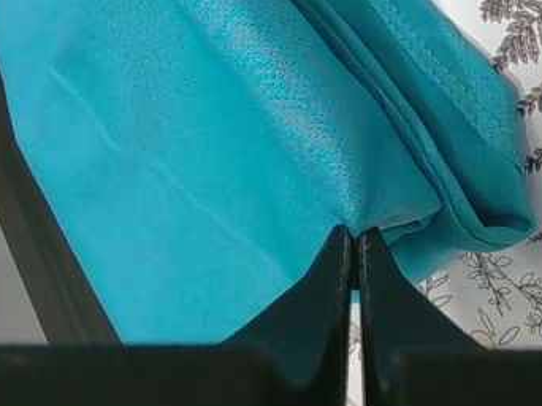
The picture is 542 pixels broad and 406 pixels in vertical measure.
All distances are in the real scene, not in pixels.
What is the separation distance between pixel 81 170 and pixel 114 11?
68 mm

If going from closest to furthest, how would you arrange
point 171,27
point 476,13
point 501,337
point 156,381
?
point 156,381 < point 476,13 < point 501,337 < point 171,27

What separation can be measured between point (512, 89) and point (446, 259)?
0.048m

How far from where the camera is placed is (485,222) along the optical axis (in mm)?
154

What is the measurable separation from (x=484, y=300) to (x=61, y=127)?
0.570ft

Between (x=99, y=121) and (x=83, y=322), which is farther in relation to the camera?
(x=83, y=322)

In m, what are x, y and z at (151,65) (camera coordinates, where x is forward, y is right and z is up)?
(0.210, -0.039, 0.045)

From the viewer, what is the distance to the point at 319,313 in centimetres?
9.3

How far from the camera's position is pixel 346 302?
102 mm

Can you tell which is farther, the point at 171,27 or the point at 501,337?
the point at 171,27

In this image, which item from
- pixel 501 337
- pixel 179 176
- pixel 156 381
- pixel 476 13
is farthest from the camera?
pixel 179 176

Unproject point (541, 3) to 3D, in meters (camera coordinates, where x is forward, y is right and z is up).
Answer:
(0.134, 0.062, 0.046)

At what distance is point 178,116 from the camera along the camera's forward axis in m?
0.210

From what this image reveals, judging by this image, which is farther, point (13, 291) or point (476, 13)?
point (13, 291)

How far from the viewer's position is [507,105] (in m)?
0.145

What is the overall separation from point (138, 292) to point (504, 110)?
6.56 inches

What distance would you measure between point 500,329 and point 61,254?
30.7 cm

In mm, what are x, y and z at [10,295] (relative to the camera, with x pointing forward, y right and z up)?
(515, -197, -70)

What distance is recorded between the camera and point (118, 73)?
0.223 m

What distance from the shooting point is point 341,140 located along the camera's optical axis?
5.53 inches

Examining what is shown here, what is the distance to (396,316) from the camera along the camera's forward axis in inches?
3.54

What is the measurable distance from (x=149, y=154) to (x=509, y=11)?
0.437 feet

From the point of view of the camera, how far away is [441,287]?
0.598 feet
